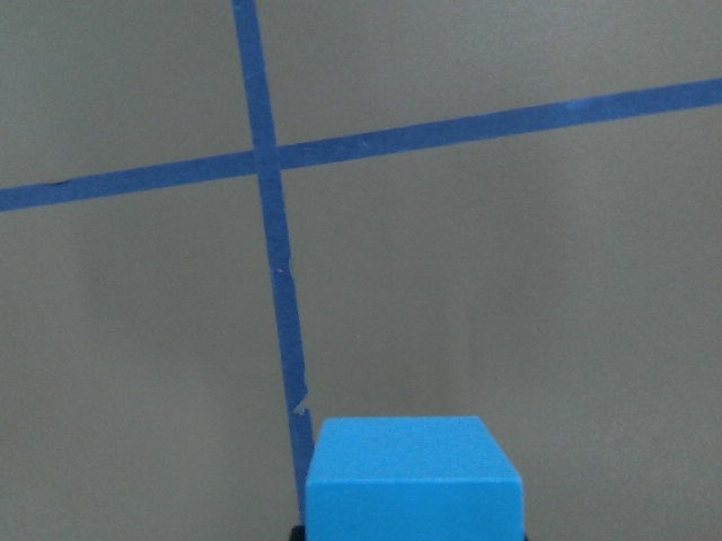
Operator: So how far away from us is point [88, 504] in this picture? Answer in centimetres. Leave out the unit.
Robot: 23
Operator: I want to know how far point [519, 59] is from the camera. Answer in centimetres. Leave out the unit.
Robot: 21
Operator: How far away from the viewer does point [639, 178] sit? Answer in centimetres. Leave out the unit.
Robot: 20
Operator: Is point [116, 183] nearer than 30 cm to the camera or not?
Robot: Yes
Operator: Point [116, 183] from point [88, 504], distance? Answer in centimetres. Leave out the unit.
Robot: 14
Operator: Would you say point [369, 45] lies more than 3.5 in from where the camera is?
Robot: Yes
